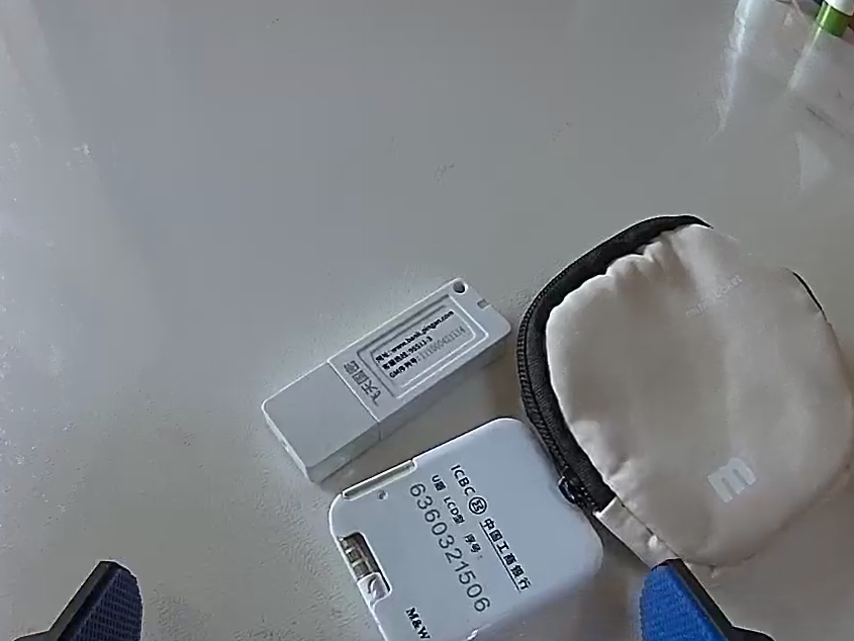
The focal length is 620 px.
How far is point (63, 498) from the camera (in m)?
0.131
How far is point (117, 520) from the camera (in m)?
0.129
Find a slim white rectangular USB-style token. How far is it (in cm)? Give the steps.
Position in the image: (342, 406)
Edges: (284, 446), (493, 307)
Size in pixels = sqrt((493 - 284)**2 + (446 - 307)**2) = 251 px
Actual size ~ 5.7 cm
Depth = focal length * actual size / size in pixels = 620 * 5.7 / 251 = 14.1 cm
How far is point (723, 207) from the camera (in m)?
0.173
